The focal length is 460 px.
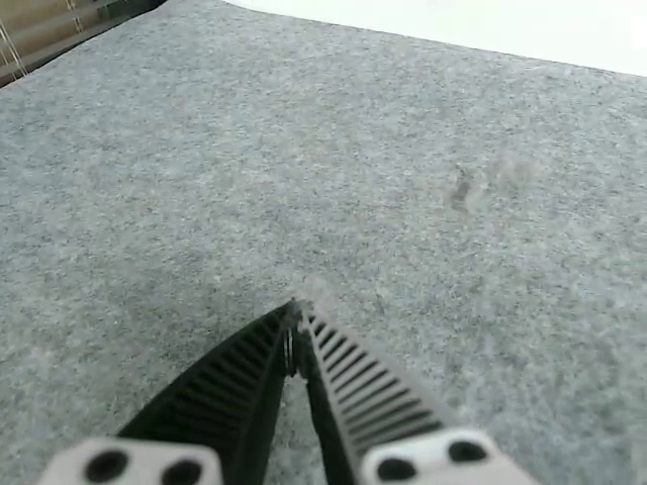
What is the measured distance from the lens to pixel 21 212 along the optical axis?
290mm

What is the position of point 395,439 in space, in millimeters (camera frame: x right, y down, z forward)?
(13, 35, 81)

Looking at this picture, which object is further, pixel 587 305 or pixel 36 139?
pixel 36 139

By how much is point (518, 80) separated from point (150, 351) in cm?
33.9

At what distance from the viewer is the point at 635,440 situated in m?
0.181

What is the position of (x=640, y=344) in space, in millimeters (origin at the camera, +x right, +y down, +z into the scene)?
(145, 46, 208)

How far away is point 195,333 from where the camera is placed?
225 mm

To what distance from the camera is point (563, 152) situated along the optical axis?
0.307m

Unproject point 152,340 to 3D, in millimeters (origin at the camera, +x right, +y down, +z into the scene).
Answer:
(-84, 47, 224)

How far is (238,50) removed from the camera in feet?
1.433

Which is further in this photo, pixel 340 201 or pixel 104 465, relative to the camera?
pixel 340 201

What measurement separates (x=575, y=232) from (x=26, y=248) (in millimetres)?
316

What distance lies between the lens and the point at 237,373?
10.1cm

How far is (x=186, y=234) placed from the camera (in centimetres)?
27.1

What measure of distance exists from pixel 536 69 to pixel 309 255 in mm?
269

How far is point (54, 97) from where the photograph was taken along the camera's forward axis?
1.268ft

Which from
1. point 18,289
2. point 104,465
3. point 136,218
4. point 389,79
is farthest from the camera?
point 389,79

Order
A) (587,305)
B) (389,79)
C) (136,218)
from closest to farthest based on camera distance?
(587,305), (136,218), (389,79)

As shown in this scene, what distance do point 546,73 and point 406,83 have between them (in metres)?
0.114

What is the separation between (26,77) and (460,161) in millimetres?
389

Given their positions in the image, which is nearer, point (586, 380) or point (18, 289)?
point (586, 380)

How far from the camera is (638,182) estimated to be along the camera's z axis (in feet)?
0.932

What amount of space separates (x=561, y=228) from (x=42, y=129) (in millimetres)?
372
